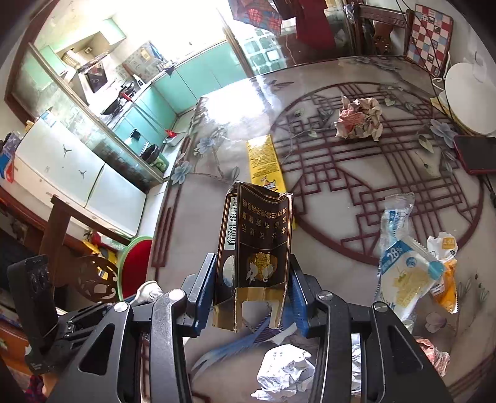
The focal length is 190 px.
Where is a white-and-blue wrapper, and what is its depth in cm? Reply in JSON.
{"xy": [403, 266], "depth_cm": 14.1}
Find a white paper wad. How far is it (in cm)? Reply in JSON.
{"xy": [285, 372], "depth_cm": 12.4}
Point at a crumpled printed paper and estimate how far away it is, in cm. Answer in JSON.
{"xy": [360, 119], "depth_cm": 23.2}
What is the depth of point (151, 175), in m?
1.758
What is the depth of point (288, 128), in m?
0.343
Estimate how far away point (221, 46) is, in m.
1.687
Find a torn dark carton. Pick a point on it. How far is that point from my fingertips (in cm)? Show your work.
Where the fingertips would meet: pixel (250, 262), depth ≈ 12.9 cm
Torn dark carton: pixel (256, 245), depth ≈ 10.8 cm
Ahead = object depth − fingertip depth = 10.8 − 12.9 = -2.1 cm
Right of the fingertips ≈ 0.3 cm
Down from the fingertips ≈ -1.6 cm
Straight-line distance = √(ahead² + right² + down²) = √((-2.1)² + 0.3² + (-1.6)²) = 2.7 cm
